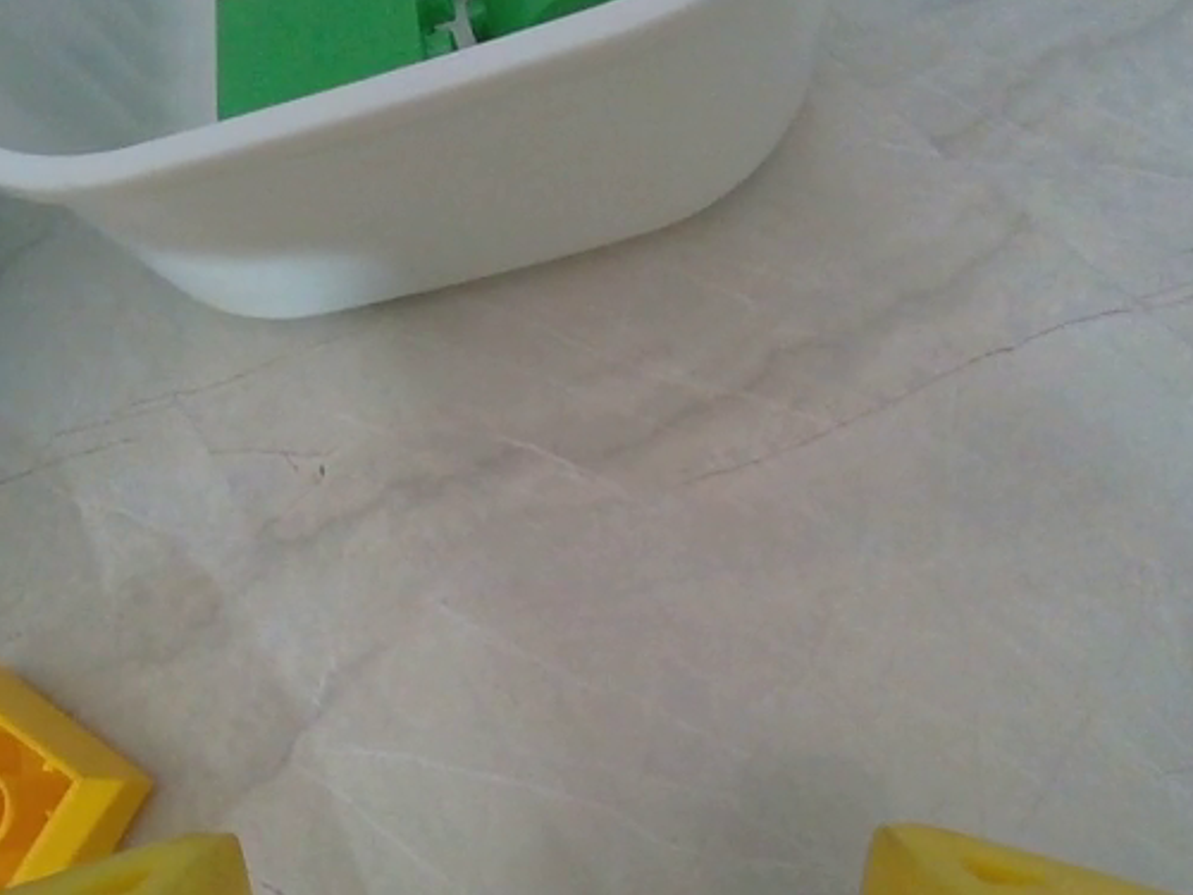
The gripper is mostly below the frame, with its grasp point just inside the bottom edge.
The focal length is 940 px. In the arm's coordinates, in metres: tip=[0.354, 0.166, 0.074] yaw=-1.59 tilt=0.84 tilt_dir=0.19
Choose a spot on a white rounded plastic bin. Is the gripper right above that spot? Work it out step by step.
White rounded plastic bin: pixel (53, 70)
Going straight down, the gripper lands at: (639, 876)
Gap right in the picture ≈ -0.104 m
Gap up in the picture ≈ 0.151 m
Picture right, in the arm's axes = (cos(yaw), sin(yaw)) = (cos(-1.59), sin(-1.59)) = (-0.019, -1.000)
Picture up, in the arm's axes = (-sin(yaw), cos(yaw)) = (1.000, -0.019)
Move = gap right · picture right + gap up · picture up = -0.104 · (-0.019, -1.000) + 0.151 · (1.000, -0.019) = (0.153, 0.101) m
New position = tip + move = (0.354, 0.166) + (0.153, 0.101) = (0.507, 0.267) m
Distance to move = √(0.153² + 0.101²) = 0.183 m
Lined up (within 0.02 m)? 0.183 ≥ 0.02, so no
